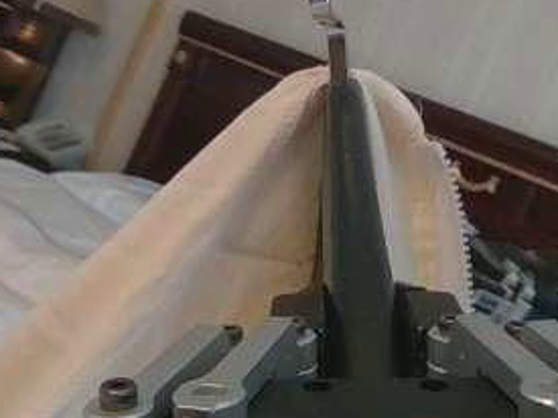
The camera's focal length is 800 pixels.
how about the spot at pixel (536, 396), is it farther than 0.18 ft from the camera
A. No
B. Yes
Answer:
B
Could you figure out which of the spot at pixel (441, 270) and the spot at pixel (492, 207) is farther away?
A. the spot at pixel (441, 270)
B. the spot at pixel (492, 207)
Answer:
B
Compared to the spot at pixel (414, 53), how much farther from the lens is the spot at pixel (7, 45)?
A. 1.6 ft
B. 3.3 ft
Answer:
A
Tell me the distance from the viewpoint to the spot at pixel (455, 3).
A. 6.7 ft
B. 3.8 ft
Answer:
A
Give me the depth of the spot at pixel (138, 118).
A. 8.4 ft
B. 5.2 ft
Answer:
A
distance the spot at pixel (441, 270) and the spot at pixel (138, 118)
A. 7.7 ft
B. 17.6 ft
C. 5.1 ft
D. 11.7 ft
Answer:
A
